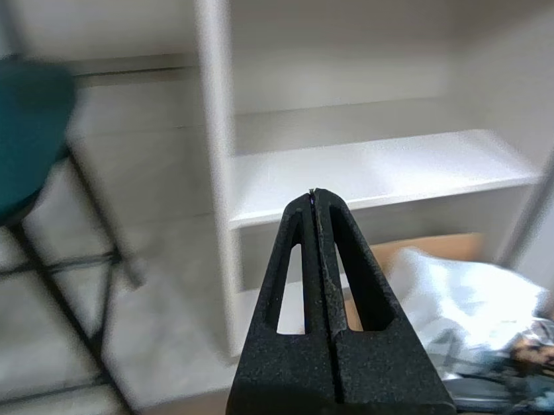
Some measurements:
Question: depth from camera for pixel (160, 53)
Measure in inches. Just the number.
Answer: 85.7

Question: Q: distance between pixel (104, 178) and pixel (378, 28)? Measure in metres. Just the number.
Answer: 1.067

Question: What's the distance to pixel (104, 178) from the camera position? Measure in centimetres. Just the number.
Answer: 151.0

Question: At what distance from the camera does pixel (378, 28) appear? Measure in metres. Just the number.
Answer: 0.864

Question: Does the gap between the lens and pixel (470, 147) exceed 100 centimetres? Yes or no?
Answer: No.

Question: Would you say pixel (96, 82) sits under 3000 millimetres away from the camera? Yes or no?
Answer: Yes.

